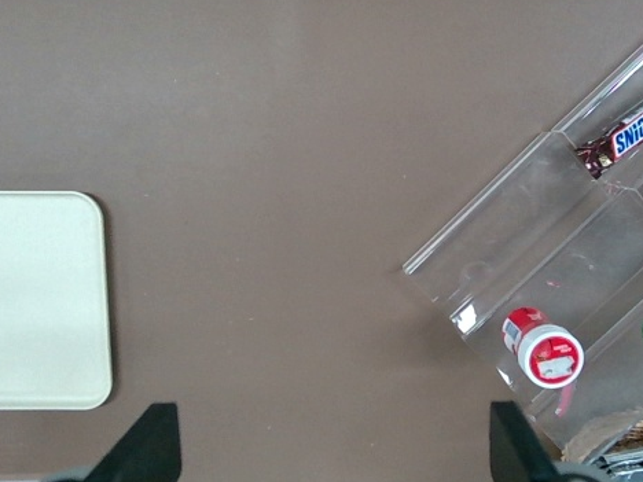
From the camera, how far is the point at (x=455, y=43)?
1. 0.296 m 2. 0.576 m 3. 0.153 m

2

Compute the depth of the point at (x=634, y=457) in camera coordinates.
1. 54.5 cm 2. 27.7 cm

1

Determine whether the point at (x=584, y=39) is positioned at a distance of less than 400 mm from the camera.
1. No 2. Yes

1

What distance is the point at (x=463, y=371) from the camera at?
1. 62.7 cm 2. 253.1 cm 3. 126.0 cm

1

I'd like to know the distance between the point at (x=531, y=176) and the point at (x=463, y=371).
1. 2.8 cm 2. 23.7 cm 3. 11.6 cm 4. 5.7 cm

2

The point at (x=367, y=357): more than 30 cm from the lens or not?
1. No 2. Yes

2

